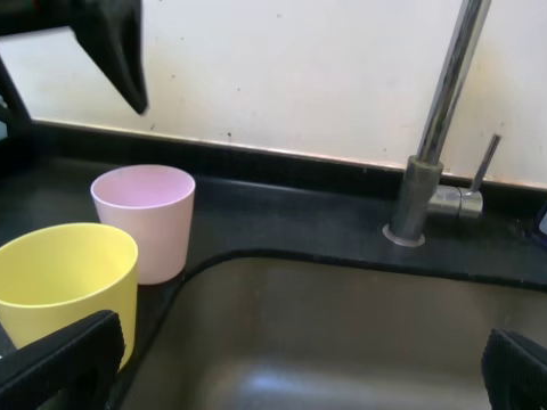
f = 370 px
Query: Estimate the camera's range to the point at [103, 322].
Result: roughly 92 mm
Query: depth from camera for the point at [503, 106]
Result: roughly 392 mm
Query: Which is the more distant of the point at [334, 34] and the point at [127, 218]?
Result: the point at [334, 34]
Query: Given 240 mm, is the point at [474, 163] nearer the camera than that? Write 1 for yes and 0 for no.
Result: 0
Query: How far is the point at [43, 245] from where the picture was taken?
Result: roughly 237 mm
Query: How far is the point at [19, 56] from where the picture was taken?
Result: roughly 438 mm
